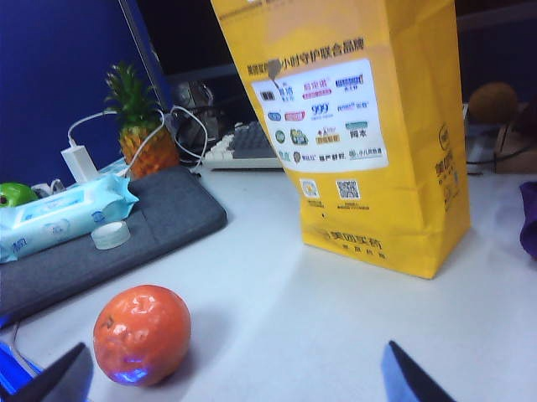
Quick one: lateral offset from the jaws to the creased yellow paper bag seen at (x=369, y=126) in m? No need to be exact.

0.08 metres right

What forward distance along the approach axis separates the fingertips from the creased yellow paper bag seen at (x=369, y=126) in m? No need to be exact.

0.22 metres

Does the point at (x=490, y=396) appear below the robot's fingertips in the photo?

yes

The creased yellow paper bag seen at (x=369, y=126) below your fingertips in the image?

no

